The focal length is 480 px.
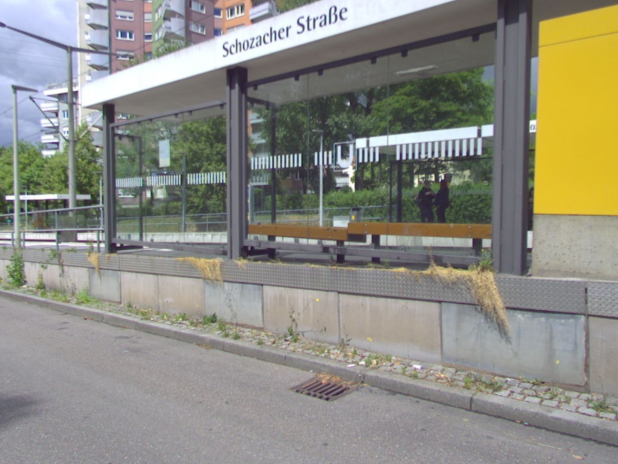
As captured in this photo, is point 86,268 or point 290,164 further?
point 86,268

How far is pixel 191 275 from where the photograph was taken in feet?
22.7

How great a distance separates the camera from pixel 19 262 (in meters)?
11.3

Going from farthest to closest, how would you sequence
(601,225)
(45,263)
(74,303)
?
1. (45,263)
2. (74,303)
3. (601,225)

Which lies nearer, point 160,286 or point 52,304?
point 160,286

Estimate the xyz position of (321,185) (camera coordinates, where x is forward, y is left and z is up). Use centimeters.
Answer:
(1943, -49, 186)

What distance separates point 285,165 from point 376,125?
1100 inches

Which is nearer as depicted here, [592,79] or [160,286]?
[592,79]

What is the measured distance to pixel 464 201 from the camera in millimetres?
25160

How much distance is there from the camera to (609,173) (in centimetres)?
370

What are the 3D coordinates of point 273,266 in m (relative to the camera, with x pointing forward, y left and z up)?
(5.88, 0.44, -0.41)

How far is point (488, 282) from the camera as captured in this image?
4.25 metres

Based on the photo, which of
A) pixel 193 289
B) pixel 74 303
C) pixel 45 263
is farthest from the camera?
pixel 45 263

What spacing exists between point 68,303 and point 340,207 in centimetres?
2245

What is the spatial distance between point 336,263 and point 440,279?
4.61 feet

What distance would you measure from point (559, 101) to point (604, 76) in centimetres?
34

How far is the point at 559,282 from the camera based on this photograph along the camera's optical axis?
3.89 m

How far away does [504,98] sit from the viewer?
418cm

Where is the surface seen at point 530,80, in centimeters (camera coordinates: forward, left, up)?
(407, -186, 124)

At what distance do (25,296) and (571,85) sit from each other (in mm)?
10332

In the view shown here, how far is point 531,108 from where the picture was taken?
411 cm

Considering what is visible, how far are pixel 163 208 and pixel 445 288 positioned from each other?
48383 mm

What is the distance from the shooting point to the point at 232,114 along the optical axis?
6382 mm
